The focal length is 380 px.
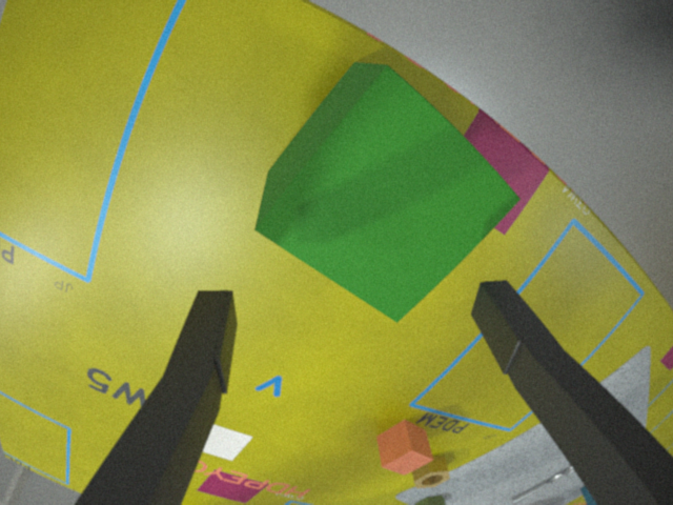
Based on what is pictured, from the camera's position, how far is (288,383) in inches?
9.08

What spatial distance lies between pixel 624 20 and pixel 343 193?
1296 millimetres

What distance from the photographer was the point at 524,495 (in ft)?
1.261

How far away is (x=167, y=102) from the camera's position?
14.2 centimetres

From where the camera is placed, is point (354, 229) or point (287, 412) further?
point (287, 412)

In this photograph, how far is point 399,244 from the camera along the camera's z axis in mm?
117

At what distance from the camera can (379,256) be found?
11.8 cm

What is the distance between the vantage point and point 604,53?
0.814m

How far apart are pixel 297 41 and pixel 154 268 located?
0.132 meters

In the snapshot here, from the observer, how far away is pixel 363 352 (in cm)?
22.2

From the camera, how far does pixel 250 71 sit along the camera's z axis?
14.0 cm

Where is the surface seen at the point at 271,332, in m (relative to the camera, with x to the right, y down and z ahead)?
(-0.036, 0.046, 0.208)

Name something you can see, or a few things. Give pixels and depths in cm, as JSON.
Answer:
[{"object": "nut", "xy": [429, 470], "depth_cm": 28.4}, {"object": "block", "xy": [381, 192], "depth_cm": 10.8}]

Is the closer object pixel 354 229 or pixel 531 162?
pixel 354 229

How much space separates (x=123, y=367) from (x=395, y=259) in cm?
20.1

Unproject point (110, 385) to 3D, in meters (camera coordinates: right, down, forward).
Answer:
(-0.159, 0.096, 0.224)

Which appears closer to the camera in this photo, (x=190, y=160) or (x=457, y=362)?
(x=190, y=160)
